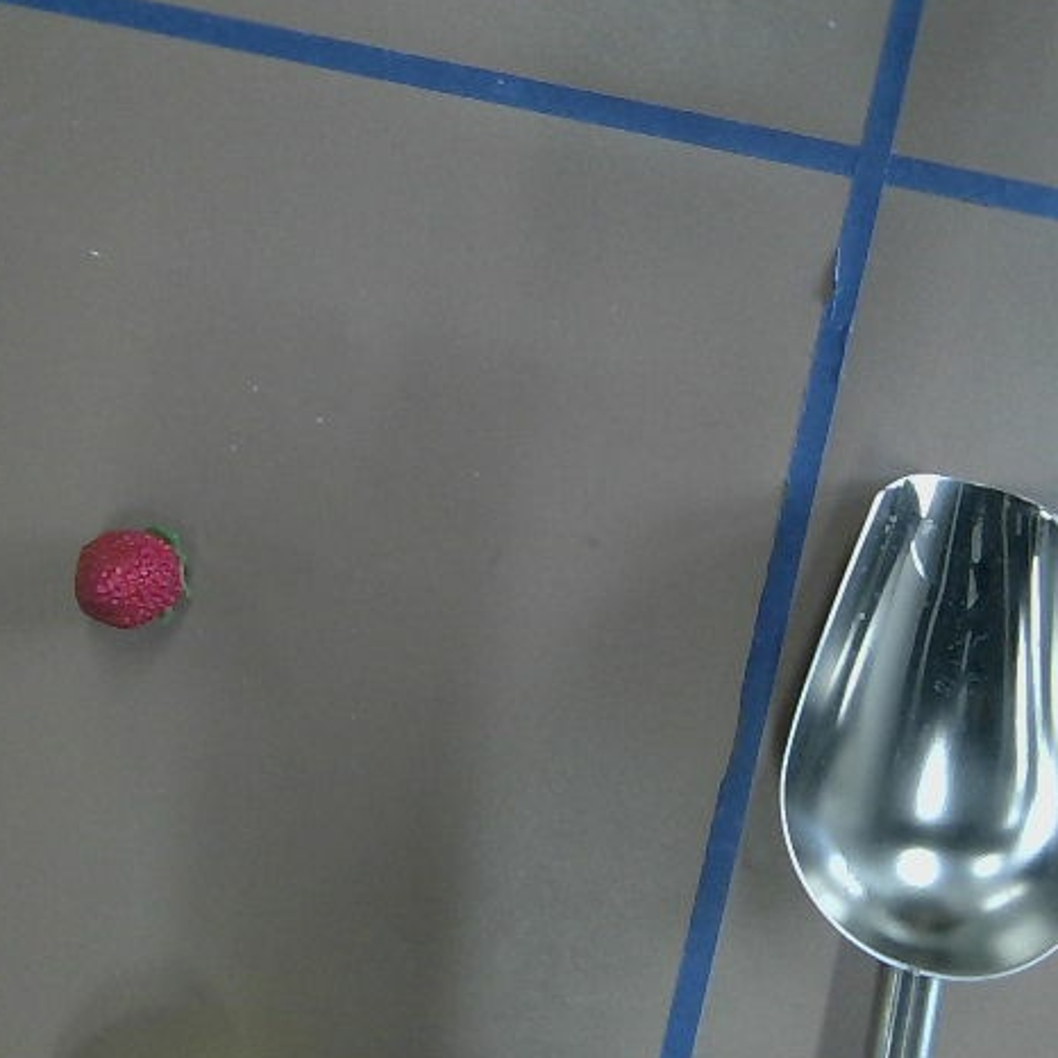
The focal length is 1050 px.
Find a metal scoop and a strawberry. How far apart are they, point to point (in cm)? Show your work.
Metal scoop: pixel (947, 759), depth ≈ 32.1 cm
Strawberry: pixel (130, 571), depth ≈ 31.7 cm
Offset across the image ≈ 25.6 cm
Depth offset = 32.1 - 31.7 = 0.4 cm
Total distance = √(offset across the image² + depth offset²) = √(25.6² + 0.4²) = 25.6 cm
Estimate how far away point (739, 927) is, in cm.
34.1
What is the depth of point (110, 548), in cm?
31.9
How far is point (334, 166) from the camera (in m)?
0.340
